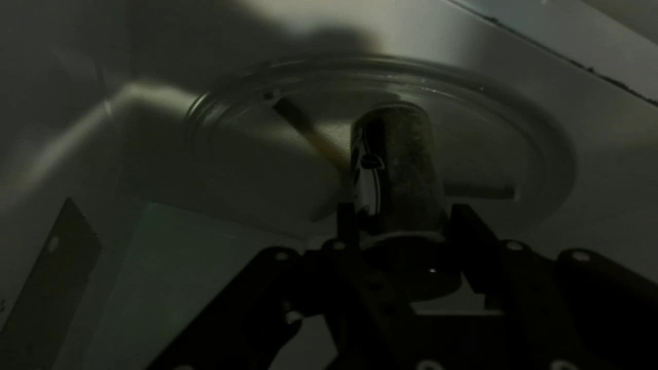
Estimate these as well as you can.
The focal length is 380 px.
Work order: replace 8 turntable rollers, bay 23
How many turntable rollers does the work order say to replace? 8 rollers
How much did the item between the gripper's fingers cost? Can't tell from the photo
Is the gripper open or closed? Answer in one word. Closed
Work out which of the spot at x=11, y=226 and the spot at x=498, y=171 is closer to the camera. spot at x=11, y=226
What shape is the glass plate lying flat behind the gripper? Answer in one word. Round
